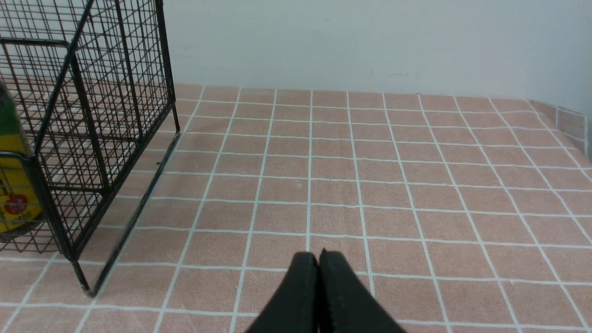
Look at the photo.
how far away is point (56,166) from the camera in this shot
Reply in plain English.
The camera is 402 mm from point (56,166).

how far away is point (167,296) from the camera in this shot
Reply in plain English.
The camera is 312 mm from point (167,296).

how far away is point (246,98) from the camera in this shot
Reply in plain English.
The camera is 587 mm from point (246,98).

how far away is point (442,290) from the camera in this shot
Reply in plain English.
The camera is 327 mm from point (442,290).

how far away is point (353,113) from the camera in this shot
Reply in plain English.
The camera is 563 mm from point (353,113).

how far away is point (563,39) from the camera in this shot
Reply in plain English.
The camera is 569 mm from point (563,39).

Length of the straight line joining point (167,296) and point (353,113)? Reply in plain English.
Looks like 348 mm.

